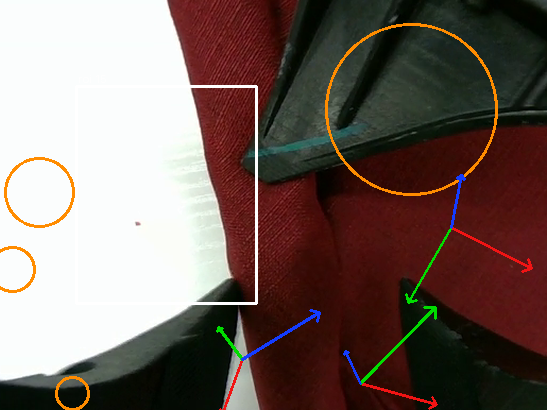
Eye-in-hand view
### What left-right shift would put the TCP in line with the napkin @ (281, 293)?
left by 1.2 centimeters

